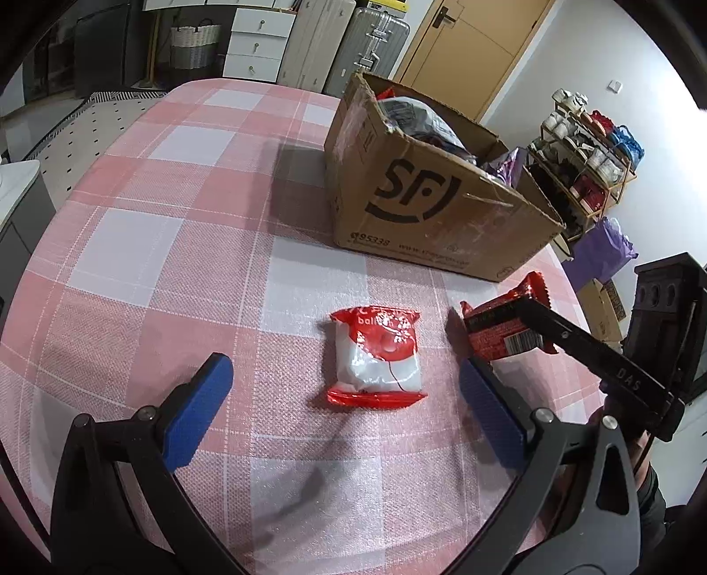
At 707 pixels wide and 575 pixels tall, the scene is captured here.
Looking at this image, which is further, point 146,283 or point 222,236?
point 222,236

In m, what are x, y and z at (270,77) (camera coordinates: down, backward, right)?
(-1.219, -1.280, -0.459)

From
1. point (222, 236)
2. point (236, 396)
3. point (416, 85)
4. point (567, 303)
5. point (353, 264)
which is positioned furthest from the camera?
point (416, 85)

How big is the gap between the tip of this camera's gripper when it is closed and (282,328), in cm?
4.9

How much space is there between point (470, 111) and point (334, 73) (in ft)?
4.79

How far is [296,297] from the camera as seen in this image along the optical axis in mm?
177

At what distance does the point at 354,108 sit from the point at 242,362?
0.665 feet

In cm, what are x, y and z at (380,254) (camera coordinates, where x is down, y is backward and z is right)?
(-1.9, -21.9, 2.8)

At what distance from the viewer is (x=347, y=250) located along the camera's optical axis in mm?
216

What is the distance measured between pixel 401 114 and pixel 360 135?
0.115 ft

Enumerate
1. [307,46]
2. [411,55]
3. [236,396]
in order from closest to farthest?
[236,396] < [307,46] < [411,55]

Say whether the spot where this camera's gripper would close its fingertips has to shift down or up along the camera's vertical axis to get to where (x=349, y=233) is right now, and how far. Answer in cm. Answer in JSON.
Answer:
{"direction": "up", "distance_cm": 6.7}

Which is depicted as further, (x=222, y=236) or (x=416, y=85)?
(x=416, y=85)

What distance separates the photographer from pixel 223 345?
14.1cm

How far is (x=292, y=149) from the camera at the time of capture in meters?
0.28

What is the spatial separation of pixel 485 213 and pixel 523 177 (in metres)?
0.13

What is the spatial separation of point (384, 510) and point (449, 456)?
5.8 cm

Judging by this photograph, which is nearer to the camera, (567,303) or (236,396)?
(236,396)

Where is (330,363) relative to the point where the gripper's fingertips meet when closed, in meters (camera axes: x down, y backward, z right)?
(0.017, -0.029, -0.009)

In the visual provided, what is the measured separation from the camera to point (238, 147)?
0.819 ft

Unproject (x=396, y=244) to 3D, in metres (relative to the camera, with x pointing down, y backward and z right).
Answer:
(-0.026, -0.208, 0.039)

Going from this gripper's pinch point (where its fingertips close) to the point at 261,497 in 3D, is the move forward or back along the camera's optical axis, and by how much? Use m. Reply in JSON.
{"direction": "back", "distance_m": 0.031}

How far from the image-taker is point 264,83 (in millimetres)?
390

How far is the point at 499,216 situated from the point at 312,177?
6.97 inches

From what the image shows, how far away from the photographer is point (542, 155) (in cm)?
127.2

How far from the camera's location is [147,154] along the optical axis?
0.20m

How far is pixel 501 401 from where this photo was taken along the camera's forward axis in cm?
7.4
